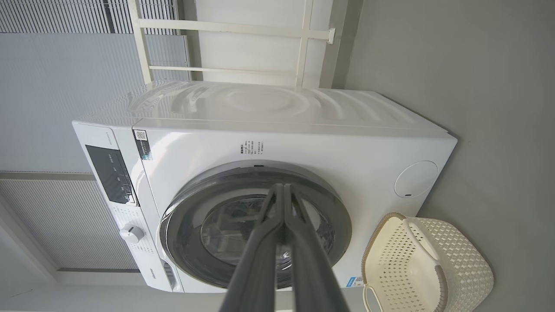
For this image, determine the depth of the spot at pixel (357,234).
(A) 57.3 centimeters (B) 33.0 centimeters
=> A
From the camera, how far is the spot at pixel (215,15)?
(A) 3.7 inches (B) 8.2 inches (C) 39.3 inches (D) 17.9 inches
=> C
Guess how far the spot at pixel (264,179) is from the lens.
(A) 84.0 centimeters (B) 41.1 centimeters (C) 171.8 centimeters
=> B
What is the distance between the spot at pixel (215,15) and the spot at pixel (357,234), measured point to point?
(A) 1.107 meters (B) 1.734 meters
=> A
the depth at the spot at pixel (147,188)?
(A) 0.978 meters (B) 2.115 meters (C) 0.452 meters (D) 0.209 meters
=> C
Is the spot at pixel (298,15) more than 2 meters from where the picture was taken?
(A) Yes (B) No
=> B
